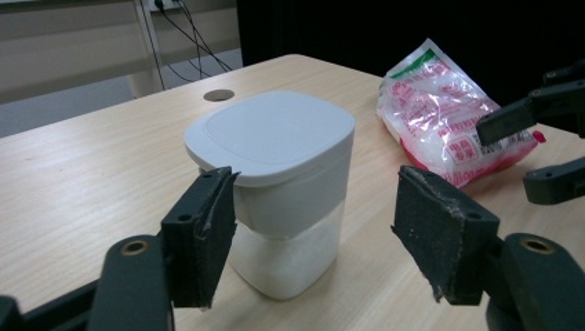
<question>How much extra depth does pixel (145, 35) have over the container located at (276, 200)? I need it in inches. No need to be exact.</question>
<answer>53 inches</answer>
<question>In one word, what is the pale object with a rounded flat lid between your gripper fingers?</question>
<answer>Container</answer>
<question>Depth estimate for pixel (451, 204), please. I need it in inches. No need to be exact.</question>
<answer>3 inches</answer>
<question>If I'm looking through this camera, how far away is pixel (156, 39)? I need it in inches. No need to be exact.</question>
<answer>60 inches</answer>
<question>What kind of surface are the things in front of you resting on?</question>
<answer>They are resting on a light wood-grain tabletop.</answer>
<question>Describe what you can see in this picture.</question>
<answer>A pale lidded container stands on a table between dark gripper fingers, with a pink and clear plastic package behind it and another dark gripper-like part at the right edge.</answer>
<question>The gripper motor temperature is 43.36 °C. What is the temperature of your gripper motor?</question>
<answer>43.36 °C</answer>
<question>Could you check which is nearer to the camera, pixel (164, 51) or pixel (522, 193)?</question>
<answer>pixel (522, 193)</answer>
